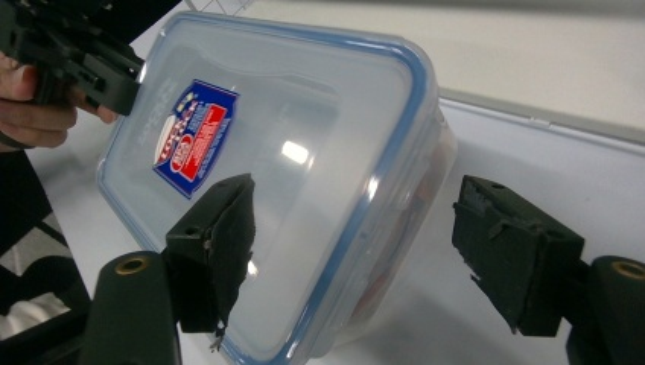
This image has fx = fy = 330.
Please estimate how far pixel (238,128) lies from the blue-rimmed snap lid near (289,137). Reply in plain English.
Going straight from pixel (238,128) to the blue-rimmed snap lid near (289,137) covers 32 millimetres.
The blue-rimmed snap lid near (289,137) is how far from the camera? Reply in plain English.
The depth at the blue-rimmed snap lid near (289,137) is 143 millimetres.
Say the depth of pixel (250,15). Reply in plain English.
Pixel (250,15) lies at roughly 369 millimetres from the camera.
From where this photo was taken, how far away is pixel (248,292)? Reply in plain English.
Looking through the camera, pixel (248,292) is about 127 millimetres away.
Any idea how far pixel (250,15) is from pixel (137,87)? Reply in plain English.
The segment joining pixel (250,15) and pixel (137,87) has a length of 209 millimetres.
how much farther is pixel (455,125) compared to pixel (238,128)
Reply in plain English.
From the viewpoint, pixel (455,125) is farther than pixel (238,128) by approximately 44 millimetres.
